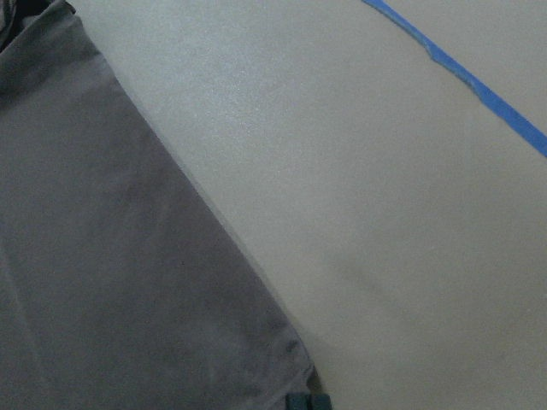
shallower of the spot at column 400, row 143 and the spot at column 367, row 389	The spot at column 367, row 389
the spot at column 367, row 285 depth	8 in
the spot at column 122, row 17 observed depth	11 in
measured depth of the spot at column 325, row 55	10 in
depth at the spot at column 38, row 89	11 in
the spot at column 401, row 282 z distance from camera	8 in
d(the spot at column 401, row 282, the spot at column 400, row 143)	3 in
